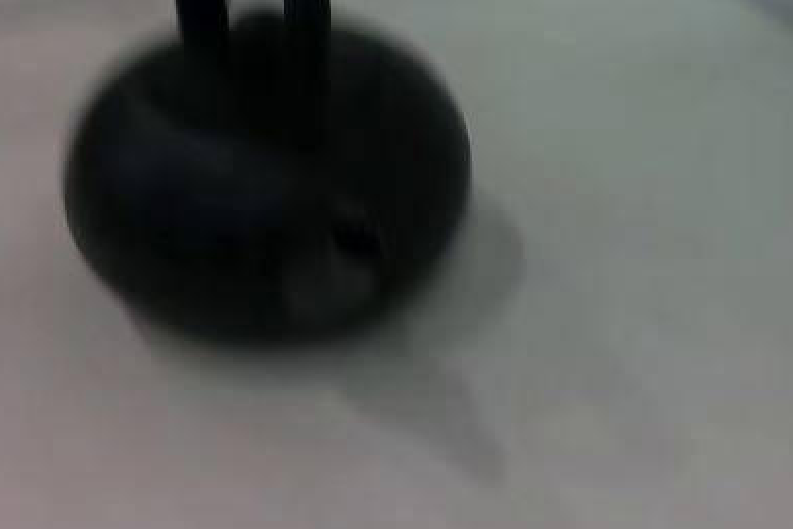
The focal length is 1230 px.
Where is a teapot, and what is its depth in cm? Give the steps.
Position in the image: (268, 178)
Endpoints: (145, 51), (466, 209)
Span in pixels = sqrt((466 - 145)^2 + (209 - 51)^2) = 358 px
Real span: about 11.0 cm
Distance from the camera = focal length * real span / span in pixels = 1230 * 11.0 / 358 = 37.8 cm
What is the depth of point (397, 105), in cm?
37.0
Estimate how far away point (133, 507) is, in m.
0.338
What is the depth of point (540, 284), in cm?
42.0
